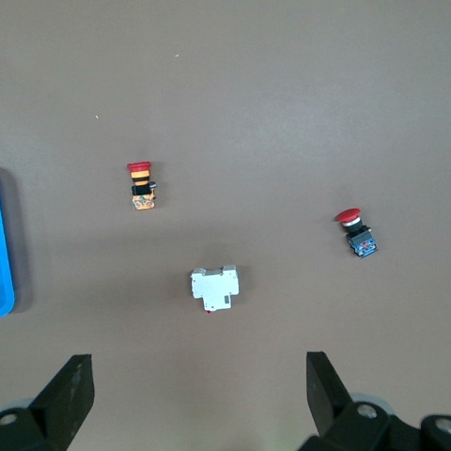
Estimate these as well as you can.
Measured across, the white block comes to 3.2 in.
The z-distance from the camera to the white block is 23.9 in.
